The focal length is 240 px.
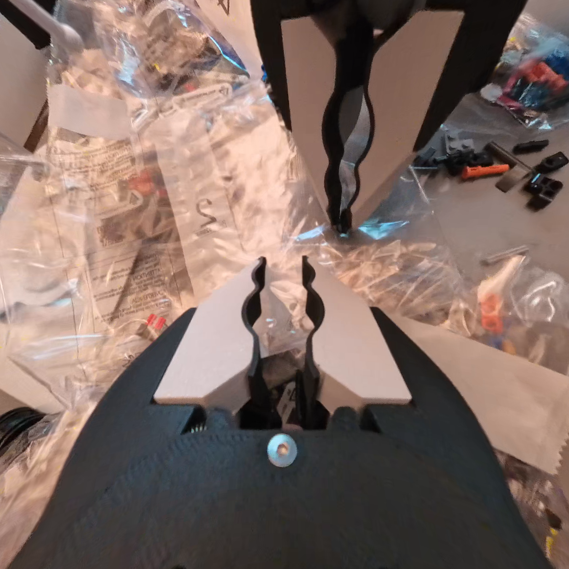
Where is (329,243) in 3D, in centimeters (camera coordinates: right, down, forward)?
(3.1, -2.9, 16.6)

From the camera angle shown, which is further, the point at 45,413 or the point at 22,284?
the point at 22,284

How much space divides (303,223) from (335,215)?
26 millimetres

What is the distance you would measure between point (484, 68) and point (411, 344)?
91 mm

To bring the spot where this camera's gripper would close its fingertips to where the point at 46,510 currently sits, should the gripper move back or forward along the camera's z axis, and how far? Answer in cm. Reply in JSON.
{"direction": "back", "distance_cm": 10.7}

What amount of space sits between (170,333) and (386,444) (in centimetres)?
7.1

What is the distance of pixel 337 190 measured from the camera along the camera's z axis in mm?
146

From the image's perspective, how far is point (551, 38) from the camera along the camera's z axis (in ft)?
0.528

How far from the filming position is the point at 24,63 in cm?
28.5

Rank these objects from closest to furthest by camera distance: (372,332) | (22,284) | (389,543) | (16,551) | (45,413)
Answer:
(389,543) < (372,332) < (16,551) < (45,413) < (22,284)

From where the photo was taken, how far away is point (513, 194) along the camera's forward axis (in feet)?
0.493

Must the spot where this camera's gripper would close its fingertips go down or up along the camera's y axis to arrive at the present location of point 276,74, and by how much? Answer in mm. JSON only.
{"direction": "up", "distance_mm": 80}

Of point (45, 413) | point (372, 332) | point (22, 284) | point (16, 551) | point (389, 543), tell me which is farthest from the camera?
point (22, 284)

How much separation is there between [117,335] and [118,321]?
1.0cm

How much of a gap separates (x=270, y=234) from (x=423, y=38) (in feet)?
0.390

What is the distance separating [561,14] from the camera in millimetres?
166

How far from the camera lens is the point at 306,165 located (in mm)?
135

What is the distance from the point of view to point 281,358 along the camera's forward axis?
6.14 inches

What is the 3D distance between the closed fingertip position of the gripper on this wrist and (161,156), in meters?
0.136

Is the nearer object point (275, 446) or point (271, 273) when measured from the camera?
point (275, 446)

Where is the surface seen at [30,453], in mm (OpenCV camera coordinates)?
(-156, 104, 147)

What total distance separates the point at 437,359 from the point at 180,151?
0.731 feet

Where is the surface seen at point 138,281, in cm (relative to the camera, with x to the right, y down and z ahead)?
(-11.6, -0.3, 19.0)

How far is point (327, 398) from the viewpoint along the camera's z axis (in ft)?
0.229

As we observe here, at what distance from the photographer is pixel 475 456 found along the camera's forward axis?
0.169ft

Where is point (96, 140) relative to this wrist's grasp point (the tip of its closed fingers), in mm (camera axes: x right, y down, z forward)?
(-164, -110, 56)

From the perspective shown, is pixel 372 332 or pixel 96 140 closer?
pixel 372 332
